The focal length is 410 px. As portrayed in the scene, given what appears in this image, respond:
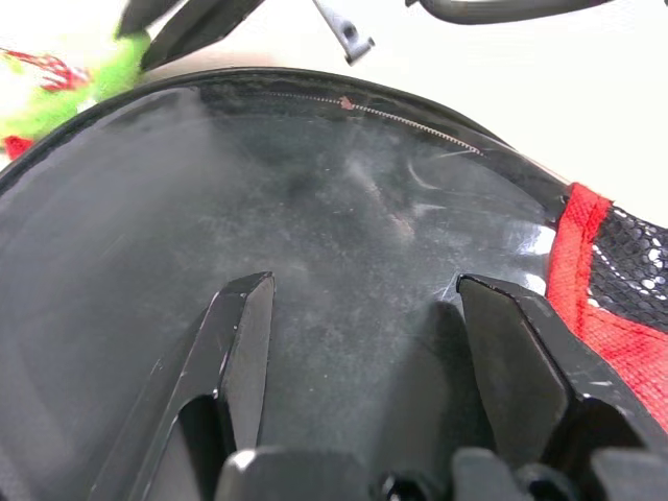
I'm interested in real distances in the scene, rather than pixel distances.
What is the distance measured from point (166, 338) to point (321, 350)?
0.042 meters

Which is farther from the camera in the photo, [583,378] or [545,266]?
[545,266]

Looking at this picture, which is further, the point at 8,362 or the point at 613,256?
the point at 613,256

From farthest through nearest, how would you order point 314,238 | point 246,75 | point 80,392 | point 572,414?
point 246,75 → point 314,238 → point 80,392 → point 572,414

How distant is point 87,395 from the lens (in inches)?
3.74

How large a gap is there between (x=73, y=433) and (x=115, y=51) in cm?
13.7

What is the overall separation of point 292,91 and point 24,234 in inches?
3.90

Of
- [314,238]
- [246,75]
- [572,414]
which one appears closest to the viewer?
[572,414]

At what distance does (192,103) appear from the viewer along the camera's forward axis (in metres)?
0.161

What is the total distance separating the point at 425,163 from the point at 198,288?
0.087m

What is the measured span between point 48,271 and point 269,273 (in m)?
0.061

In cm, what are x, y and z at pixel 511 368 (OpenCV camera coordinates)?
(3.5, 2.4, 8.2)

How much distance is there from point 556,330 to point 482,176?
9.3 cm

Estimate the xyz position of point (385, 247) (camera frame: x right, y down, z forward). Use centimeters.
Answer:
(1.4, -0.1, 12.0)

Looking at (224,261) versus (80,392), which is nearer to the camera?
(80,392)

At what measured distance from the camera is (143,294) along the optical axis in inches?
4.56

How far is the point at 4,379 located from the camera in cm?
9.4

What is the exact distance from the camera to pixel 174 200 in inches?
5.45

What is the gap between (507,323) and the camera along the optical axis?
89mm

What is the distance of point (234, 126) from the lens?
16.1cm

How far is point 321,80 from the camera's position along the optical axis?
0.514 feet

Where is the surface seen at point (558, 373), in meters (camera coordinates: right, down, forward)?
(0.035, 0.019, 0.065)

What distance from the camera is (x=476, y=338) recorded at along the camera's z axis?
0.357ft
